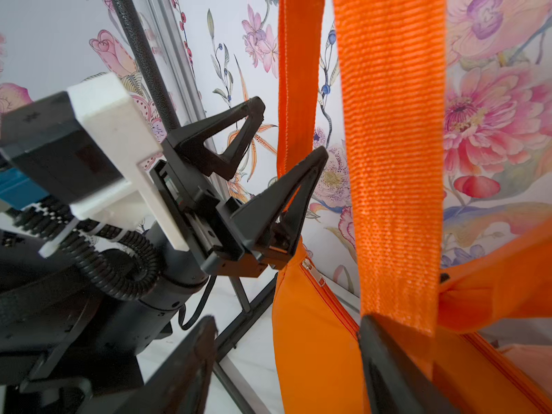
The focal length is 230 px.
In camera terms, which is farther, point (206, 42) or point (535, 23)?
point (206, 42)

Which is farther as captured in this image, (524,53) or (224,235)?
(524,53)

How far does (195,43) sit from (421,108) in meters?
0.500

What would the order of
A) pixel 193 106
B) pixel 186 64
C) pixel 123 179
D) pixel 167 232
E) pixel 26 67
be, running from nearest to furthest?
pixel 123 179 → pixel 167 232 → pixel 26 67 → pixel 186 64 → pixel 193 106

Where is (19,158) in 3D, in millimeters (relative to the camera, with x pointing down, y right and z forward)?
(-15, -87, 82)

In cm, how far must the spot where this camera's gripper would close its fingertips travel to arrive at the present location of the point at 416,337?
4.8

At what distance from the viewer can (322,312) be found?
267 millimetres

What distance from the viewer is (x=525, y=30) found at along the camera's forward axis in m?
0.168

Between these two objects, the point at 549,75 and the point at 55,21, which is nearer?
the point at 549,75

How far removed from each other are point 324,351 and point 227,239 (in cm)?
21.0

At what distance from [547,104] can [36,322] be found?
36.8 centimetres

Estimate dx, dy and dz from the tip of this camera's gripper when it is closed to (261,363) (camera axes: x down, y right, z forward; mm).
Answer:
(199, -29, 304)

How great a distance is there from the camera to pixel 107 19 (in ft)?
1.270

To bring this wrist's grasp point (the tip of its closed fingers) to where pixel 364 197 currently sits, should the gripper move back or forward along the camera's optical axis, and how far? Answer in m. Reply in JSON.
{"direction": "back", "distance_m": 0.023}

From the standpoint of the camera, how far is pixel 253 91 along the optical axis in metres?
0.400

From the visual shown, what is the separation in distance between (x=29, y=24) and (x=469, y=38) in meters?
0.551

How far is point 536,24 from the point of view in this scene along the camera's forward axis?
0.163m

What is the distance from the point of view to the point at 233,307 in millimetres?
486

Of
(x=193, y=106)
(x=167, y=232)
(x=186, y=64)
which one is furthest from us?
(x=193, y=106)

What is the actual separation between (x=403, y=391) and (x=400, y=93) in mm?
76

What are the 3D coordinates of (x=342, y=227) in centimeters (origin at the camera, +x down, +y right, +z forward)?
(3.4, 12.3, 41.7)

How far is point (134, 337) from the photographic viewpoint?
0.555 ft

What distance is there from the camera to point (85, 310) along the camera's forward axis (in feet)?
0.436

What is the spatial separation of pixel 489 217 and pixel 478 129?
9.6 cm

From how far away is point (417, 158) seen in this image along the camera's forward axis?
2.48 inches

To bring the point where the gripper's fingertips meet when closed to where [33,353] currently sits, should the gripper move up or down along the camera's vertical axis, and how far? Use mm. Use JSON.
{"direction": "down", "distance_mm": 22}

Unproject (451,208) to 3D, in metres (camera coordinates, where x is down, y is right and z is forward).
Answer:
(0.002, 0.214, 0.271)
